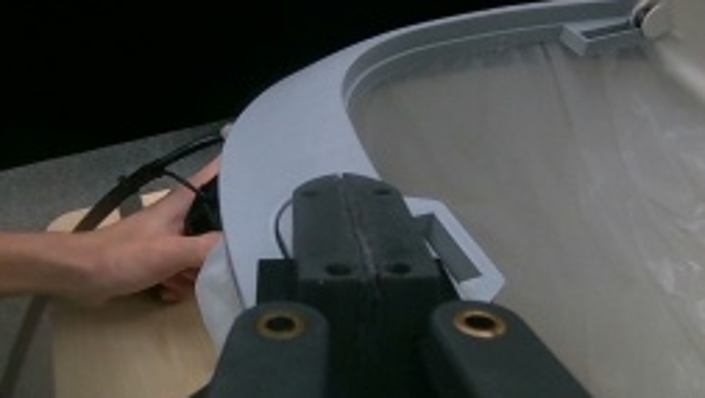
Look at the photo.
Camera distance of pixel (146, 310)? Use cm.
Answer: About 41.4 cm
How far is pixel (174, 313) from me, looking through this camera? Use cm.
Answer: About 41.4 cm
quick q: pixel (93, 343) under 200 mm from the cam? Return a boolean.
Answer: False
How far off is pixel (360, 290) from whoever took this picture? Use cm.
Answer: About 8.7 cm
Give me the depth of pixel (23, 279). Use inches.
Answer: About 14.4 in
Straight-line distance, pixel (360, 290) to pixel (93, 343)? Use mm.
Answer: About 359 mm
